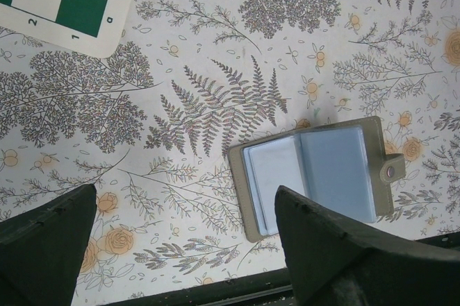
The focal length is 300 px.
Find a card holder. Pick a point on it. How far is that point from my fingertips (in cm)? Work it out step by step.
Where the fingertips would meet: at (183, 191), depth ≈ 14.9 cm
Card holder: at (315, 146), depth ≈ 30.2 cm
Forward = object depth - fingertip depth = 30.2 - 14.9 = 15.3 cm
Right of the fingertips ≈ 13.2 cm
Down from the fingertips ≈ -2.6 cm
Total distance = √(forward² + right² + down²) = √(15.3² + 13.2² + (-2.6)²) = 20.4 cm
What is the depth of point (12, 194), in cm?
26.4
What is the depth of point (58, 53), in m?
0.266
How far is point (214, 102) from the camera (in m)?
0.300
